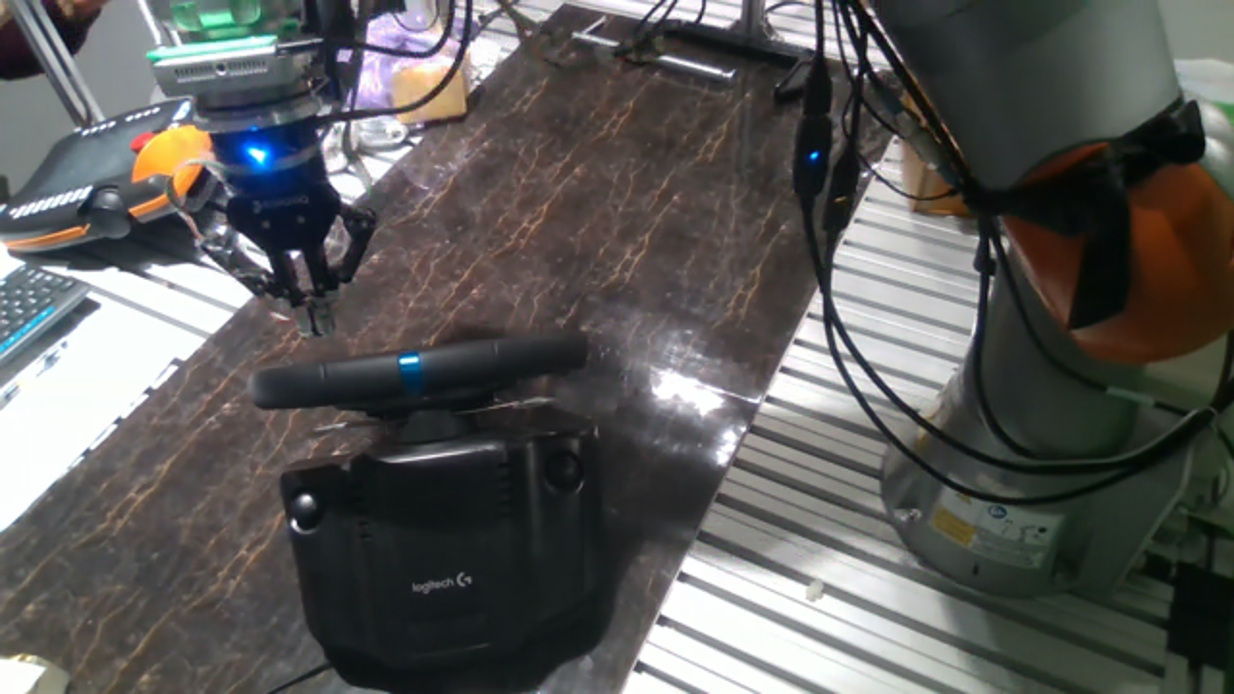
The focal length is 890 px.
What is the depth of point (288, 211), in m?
0.678
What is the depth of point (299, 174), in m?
0.650
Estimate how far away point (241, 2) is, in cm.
58.4
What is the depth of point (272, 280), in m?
0.705
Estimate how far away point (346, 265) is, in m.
0.702
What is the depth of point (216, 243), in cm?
67.9
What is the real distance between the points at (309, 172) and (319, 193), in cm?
2.4
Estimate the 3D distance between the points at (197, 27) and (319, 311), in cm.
22.6
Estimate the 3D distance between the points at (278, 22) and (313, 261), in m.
0.177
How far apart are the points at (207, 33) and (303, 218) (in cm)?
14.2
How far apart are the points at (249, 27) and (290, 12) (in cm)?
2.9
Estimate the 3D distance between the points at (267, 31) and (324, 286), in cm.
19.4
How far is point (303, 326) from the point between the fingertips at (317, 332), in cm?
1.7
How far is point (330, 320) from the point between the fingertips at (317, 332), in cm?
2.0
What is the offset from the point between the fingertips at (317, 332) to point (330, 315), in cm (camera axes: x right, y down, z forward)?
1.5, -1.4, -1.2
